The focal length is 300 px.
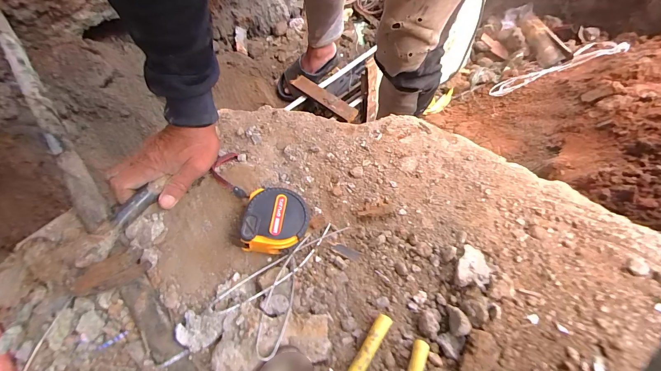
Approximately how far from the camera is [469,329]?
0.29 m

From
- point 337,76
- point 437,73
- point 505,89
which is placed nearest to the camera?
point 437,73

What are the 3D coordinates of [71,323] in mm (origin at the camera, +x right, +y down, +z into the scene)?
(-247, 132, 290)

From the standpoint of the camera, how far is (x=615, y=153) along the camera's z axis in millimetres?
628

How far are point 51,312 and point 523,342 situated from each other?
45.4 cm

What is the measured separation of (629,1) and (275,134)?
142.3 centimetres

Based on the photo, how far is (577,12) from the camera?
1.25 metres

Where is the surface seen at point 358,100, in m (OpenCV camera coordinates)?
(0.081, -0.250, 0.891)

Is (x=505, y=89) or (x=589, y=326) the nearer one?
(x=589, y=326)

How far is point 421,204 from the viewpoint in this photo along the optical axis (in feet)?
1.24

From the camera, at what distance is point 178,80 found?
341 millimetres

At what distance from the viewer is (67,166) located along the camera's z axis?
1.271ft

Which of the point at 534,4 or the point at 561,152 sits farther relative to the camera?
the point at 534,4

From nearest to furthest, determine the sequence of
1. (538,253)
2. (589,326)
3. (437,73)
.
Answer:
(589,326) → (538,253) → (437,73)

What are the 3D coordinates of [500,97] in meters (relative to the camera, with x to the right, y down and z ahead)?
(0.595, -0.309, 1.063)

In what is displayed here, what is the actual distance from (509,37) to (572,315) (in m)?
1.28

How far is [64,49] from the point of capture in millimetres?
810

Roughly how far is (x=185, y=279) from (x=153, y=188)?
12.1 cm

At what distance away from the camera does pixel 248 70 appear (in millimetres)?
1152

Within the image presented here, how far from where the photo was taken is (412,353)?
27.9cm

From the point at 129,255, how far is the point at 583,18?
1.73m

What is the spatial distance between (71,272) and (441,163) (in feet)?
1.39

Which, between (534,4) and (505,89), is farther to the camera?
(534,4)
